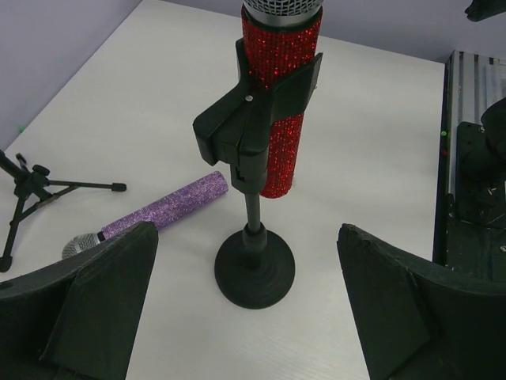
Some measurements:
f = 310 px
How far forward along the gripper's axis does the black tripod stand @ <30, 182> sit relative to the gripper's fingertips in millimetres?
195

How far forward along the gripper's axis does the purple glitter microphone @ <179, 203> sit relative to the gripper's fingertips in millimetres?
188

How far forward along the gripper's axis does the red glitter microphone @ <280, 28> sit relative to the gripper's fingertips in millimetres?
77

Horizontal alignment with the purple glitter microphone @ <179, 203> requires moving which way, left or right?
left

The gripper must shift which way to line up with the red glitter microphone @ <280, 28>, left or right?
right

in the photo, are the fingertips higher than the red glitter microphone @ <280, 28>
no

